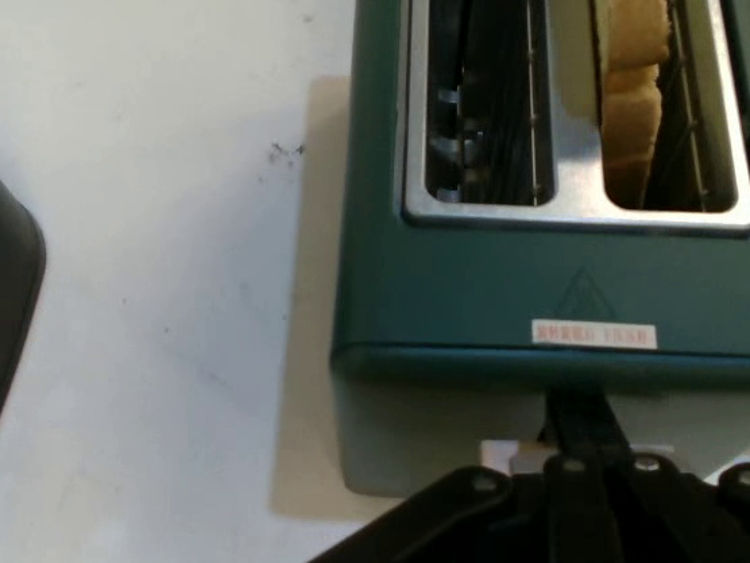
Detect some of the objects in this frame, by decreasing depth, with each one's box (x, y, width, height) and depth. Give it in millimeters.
black plastic object: [0, 184, 46, 226]; 349 mm
bread slice: [602, 66, 59, 95]; 211 mm

